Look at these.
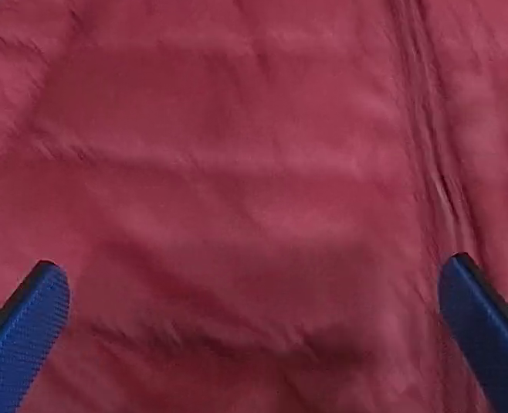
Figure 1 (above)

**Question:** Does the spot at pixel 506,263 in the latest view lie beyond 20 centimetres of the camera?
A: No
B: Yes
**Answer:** A

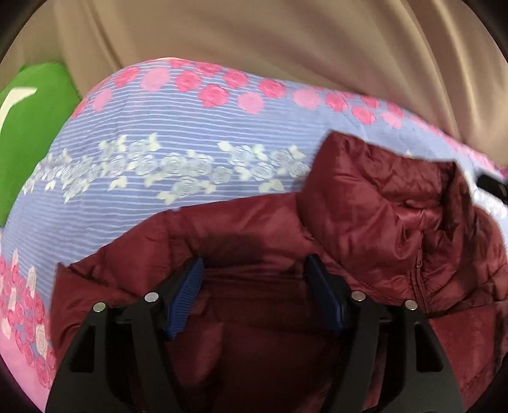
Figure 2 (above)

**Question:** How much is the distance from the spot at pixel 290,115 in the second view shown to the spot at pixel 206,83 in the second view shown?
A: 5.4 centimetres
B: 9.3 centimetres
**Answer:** B

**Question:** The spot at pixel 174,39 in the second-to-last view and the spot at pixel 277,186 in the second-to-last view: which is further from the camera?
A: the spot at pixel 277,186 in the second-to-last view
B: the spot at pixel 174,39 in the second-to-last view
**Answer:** B

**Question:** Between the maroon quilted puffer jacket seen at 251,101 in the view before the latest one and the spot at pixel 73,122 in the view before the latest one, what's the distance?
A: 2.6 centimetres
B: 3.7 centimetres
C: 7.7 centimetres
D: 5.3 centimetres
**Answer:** C

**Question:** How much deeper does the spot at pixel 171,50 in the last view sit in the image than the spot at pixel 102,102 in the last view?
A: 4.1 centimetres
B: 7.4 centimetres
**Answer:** A

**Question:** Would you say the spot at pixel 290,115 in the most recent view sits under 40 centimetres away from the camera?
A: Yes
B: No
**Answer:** A

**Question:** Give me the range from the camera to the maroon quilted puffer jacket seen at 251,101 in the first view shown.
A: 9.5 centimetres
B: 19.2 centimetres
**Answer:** B

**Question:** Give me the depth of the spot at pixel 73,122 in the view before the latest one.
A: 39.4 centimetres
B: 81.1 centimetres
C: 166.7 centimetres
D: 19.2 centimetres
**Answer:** D

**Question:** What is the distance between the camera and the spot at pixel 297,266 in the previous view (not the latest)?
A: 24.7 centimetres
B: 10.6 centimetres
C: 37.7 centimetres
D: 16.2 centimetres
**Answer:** D

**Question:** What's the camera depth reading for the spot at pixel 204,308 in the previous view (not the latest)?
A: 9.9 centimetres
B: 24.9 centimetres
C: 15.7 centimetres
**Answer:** C

